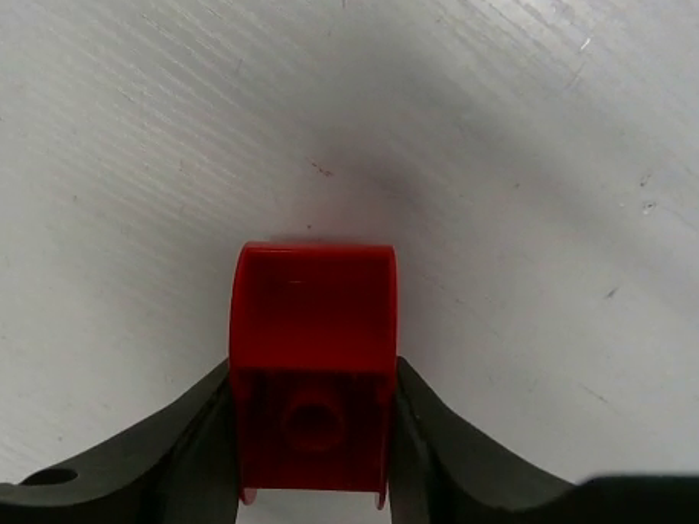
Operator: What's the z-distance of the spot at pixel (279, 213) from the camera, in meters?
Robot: 0.146
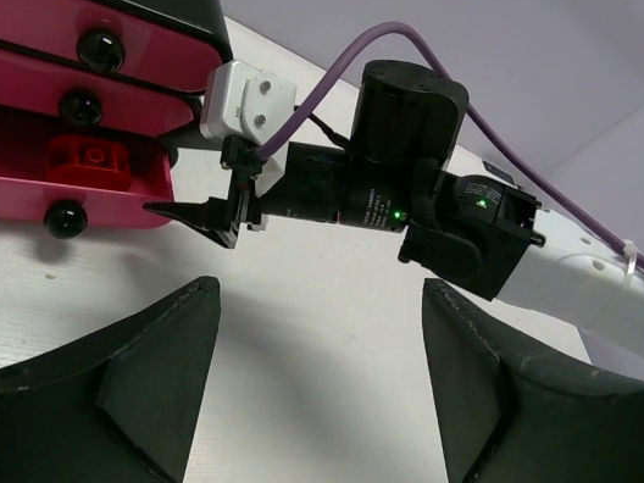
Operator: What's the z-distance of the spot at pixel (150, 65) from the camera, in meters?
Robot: 0.354
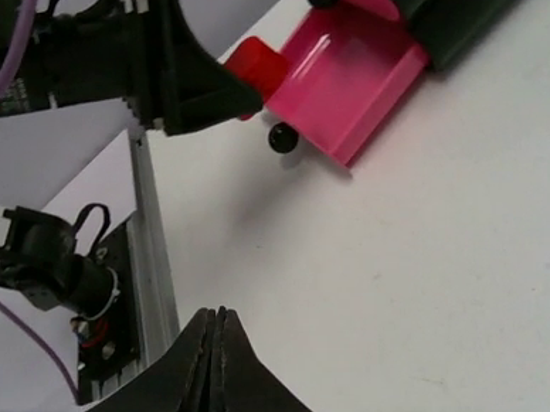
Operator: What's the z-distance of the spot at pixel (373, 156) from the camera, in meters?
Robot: 0.504
